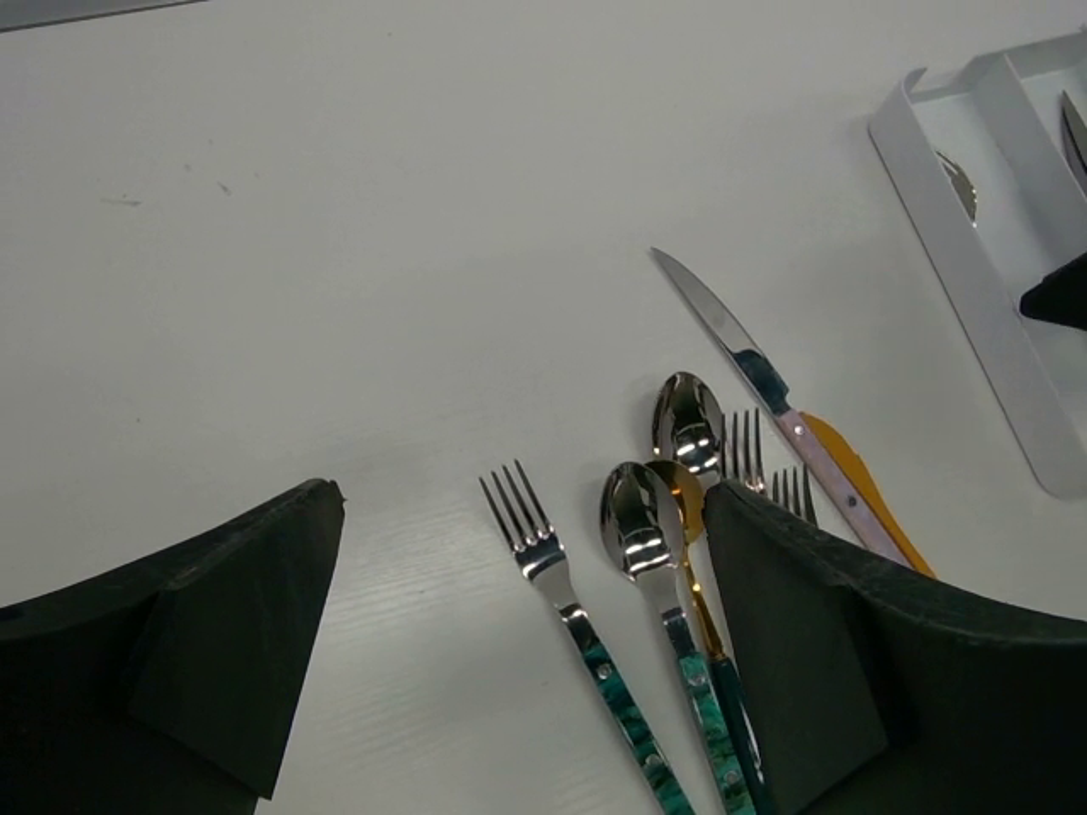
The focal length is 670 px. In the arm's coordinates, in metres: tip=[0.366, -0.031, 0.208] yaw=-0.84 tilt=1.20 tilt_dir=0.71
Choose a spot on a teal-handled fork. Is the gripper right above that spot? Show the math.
Teal-handled fork: pixel (561, 578)
Spot straight below the gripper: (517, 568)
Offset right in the picture ≈ 0.021 m
Offset up in the picture ≈ -0.004 m
Picture right, in the arm's axes = (cos(yaw), sin(yaw)) = (cos(-0.84), sin(-0.84)) = (0.667, -0.745)
Picture up, in the arm's axes = (-sin(yaw), cos(yaw)) = (0.745, 0.667)
Move = offset right × picture right + offset up × picture up = 0.021 × (0.667, -0.745) + (-0.004) × (0.745, 0.667) = (0.011, -0.018) m
New position = tip + move = (0.366, -0.031) + (0.011, -0.018) = (0.377, -0.049) m
Distance to move = √(0.011² + (-0.018)²) = 0.021 m
Lined up (within 0.02 m)? 0.021 ≥ 0.02, so no
